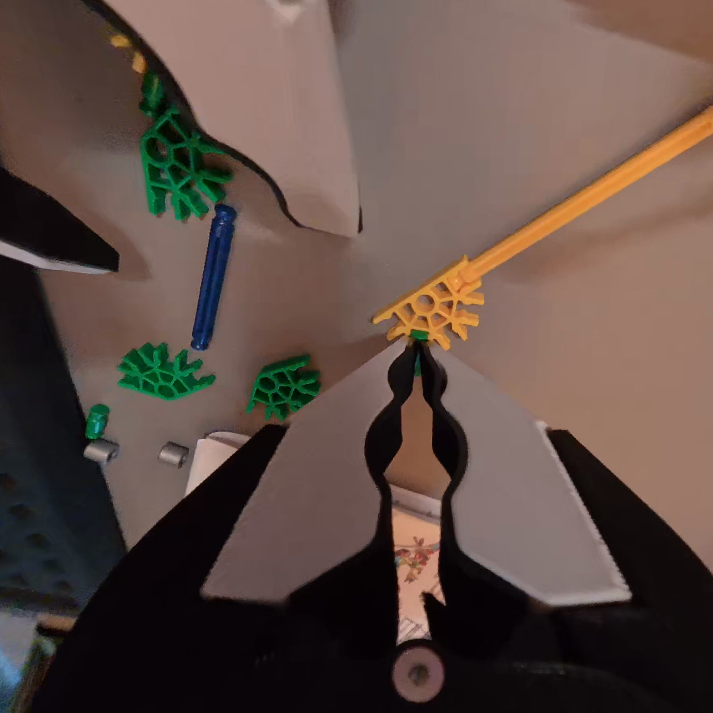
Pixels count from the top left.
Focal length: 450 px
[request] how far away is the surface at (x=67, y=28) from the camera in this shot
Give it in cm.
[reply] Approximately 13.6 centimeters
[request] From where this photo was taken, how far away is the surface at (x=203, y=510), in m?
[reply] Approximately 0.079 meters
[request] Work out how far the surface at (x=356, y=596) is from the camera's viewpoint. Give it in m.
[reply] Approximately 0.068 meters
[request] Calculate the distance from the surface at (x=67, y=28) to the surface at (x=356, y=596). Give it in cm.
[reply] Approximately 15.7 centimeters
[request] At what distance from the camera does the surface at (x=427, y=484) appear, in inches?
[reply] Approximately 7.8 inches
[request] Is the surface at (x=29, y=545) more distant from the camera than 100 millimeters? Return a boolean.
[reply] True
